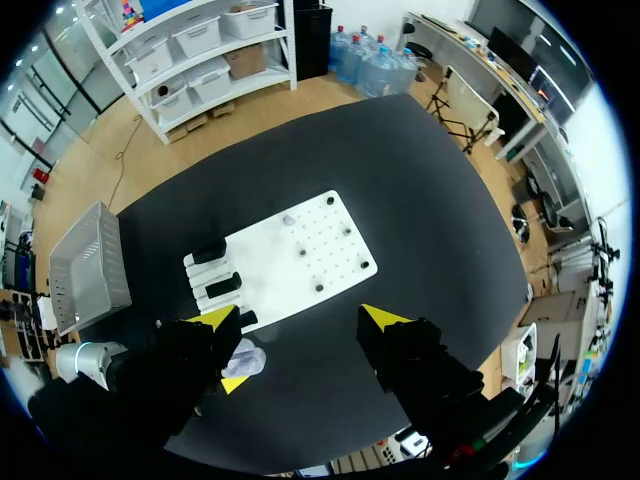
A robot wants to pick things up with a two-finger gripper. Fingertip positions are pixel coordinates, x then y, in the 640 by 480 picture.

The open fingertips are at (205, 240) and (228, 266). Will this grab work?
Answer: Yes

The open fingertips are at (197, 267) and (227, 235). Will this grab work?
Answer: Yes

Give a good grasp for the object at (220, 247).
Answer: [[210, 238], [216, 272]]

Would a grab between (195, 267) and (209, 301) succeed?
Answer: No

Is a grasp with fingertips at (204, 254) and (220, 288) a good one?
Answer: No

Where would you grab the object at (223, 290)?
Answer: [[223, 274], [232, 299]]

